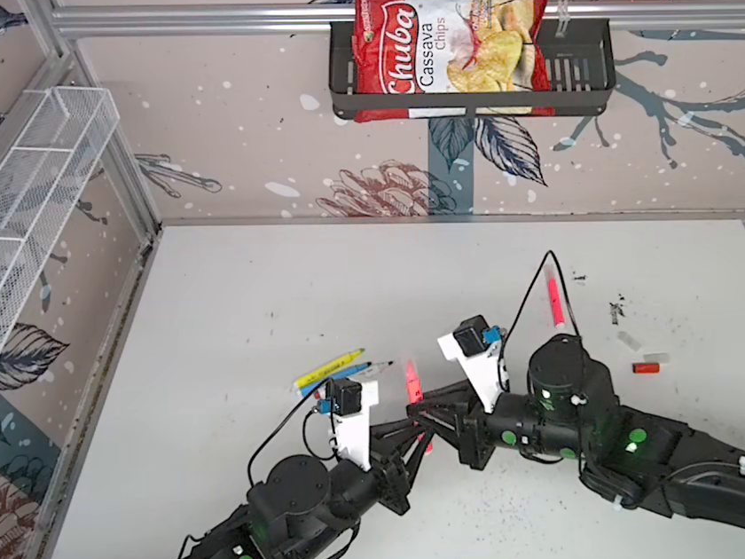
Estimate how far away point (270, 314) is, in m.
1.098
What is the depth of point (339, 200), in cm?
124.9
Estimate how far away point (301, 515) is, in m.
0.556
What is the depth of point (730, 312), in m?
1.095
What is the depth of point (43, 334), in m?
0.957
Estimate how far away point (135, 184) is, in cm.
120.7
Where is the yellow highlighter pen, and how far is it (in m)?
(342, 360), 1.024 m
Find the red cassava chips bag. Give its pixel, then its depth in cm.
(404, 40), 89.1 cm
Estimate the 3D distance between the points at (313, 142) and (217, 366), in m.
0.419
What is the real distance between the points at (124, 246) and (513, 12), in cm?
83.8
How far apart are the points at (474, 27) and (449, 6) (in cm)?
4.4
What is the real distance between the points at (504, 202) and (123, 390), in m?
0.747
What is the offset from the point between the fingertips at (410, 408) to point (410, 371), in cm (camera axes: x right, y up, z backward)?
0.1, 4.6, 2.5
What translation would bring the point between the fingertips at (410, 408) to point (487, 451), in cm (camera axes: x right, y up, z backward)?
8.2, -3.3, 5.6
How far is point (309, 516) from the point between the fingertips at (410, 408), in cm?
19.5
